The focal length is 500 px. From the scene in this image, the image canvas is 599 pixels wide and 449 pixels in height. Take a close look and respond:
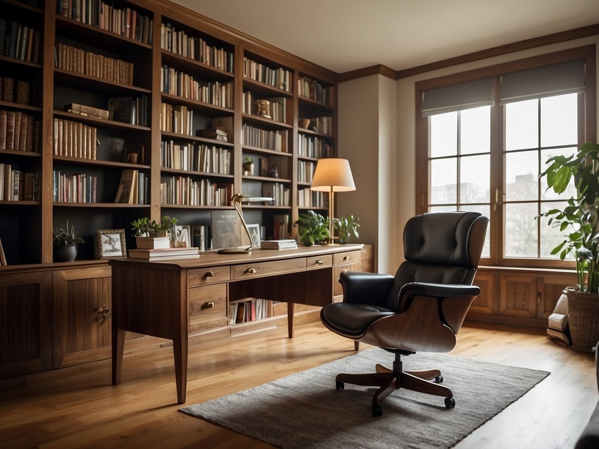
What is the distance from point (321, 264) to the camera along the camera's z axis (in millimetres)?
3526

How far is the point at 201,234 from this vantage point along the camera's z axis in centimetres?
400

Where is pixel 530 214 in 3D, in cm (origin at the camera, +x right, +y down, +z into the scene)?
(210, -9, 451)

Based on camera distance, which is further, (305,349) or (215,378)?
(305,349)

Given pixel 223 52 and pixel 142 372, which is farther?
pixel 223 52

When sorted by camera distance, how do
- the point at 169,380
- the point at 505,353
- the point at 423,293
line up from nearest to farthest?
the point at 423,293
the point at 169,380
the point at 505,353

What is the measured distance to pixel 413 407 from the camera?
2.49 metres

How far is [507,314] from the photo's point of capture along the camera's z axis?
14.8ft

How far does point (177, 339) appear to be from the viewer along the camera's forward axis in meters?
2.50

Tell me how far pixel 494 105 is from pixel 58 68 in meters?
3.71

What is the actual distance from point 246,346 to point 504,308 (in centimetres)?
241

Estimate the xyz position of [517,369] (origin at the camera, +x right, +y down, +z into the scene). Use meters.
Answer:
(1.37, 0.92, 3.13)

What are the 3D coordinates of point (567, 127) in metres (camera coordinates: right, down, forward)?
(2.33, -0.85, 4.31)

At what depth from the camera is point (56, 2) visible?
303 centimetres

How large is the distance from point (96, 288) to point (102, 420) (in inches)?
40.7

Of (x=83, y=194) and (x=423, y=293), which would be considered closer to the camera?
(x=423, y=293)

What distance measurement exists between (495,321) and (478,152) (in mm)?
1609

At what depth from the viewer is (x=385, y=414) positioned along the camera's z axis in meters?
2.40

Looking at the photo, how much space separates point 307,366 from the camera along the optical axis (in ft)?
10.6

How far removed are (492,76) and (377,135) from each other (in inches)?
47.0

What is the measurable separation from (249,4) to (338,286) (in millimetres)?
2211

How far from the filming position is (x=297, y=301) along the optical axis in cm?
379

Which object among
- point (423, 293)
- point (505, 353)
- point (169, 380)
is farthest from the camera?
point (505, 353)
